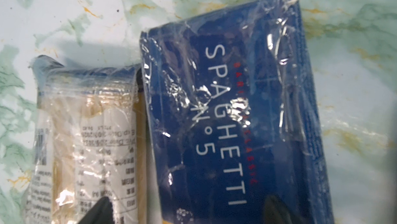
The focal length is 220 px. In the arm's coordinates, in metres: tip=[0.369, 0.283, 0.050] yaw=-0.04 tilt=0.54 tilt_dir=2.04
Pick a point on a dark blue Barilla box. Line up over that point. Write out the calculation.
Dark blue Barilla box: pixel (230, 95)
Spot straight below the gripper: (188, 201)
Error right in the picture ≈ 0.019 m
Error up in the picture ≈ 0.046 m
Picture right, in the arm's axes = (cos(yaw), sin(yaw)) = (cos(-0.04), sin(-0.04)) = (0.999, -0.040)
Picture up, in the arm's axes = (-sin(yaw), cos(yaw)) = (0.040, 0.999)
Move = error right * picture right + error up * picture up = 0.019 * (0.999, -0.040) + 0.046 * (0.040, 0.999) = (0.021, 0.045) m
Goal = tip + move = (0.369, 0.283) + (0.021, 0.045) = (0.390, 0.328) m
Length of the move = sqrt(0.021^2 + 0.045^2) = 0.050 m
Lined up before the move (within 0.02 m)? 0.050 >= 0.02, so no
